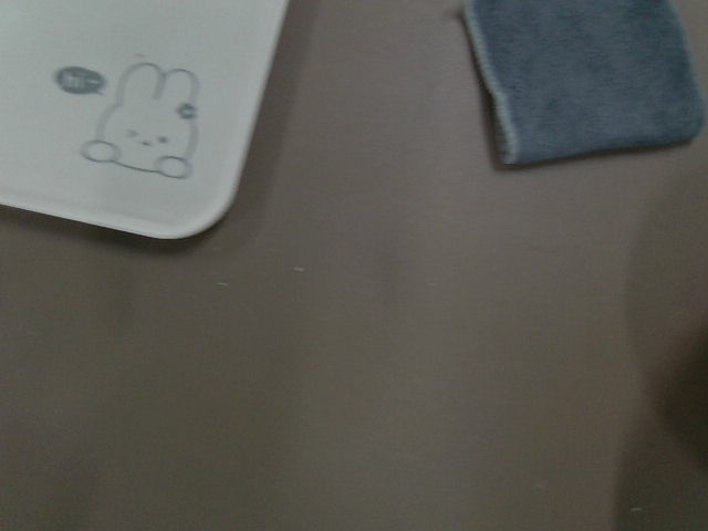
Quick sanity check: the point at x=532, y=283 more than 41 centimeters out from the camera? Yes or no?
no
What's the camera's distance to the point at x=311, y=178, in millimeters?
around 291 millimeters
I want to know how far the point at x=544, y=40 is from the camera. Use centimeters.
around 30.1 centimeters
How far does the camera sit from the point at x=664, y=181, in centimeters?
around 30.2 centimeters
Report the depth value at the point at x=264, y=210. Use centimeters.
around 28.7 centimeters
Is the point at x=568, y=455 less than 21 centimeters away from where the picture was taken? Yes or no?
no
